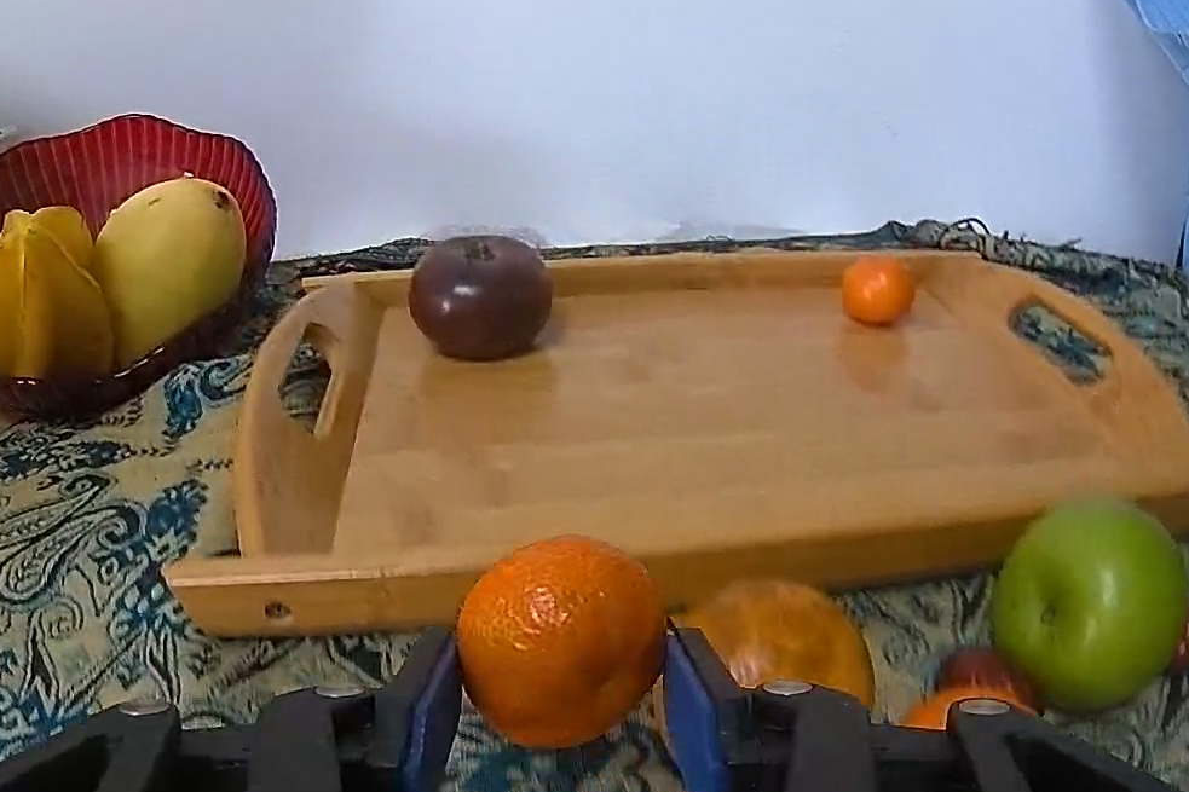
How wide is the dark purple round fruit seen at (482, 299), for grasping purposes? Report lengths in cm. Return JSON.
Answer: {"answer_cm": 6}
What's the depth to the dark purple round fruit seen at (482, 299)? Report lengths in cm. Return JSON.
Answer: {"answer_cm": 39}
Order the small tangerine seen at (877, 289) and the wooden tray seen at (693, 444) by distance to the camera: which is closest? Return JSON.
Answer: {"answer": "wooden tray"}
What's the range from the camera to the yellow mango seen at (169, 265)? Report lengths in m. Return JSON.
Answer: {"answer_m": 0.40}
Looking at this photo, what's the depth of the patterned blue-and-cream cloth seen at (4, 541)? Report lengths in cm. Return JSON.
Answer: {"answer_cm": 31}
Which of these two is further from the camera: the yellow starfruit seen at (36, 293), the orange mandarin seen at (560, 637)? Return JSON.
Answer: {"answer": "yellow starfruit"}
